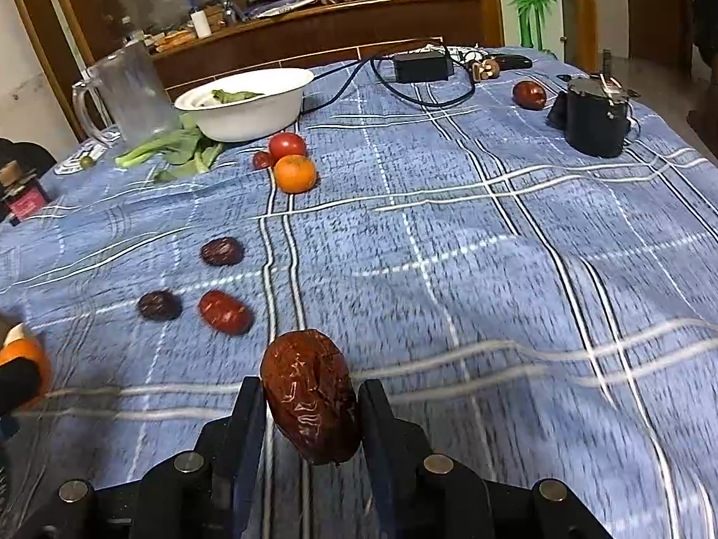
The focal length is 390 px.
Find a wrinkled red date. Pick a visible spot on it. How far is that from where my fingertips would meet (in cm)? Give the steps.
Where the fingertips would meet: at (310, 394), depth ≈ 12.9 cm
Wrinkled red date: at (312, 403), depth ≈ 10.8 cm
Ahead = object depth − fingertip depth = 10.8 − 12.9 = -2.1 cm
Right of the fingertips ≈ 0.0 cm
Down from the fingertips ≈ -0.3 cm
Straight-line distance = √(ahead² + right² + down²) = √((-2.1)² + 0.0² + (-0.3)²) = 2.1 cm
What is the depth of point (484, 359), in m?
0.153
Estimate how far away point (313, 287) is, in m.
0.211
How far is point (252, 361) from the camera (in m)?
0.189
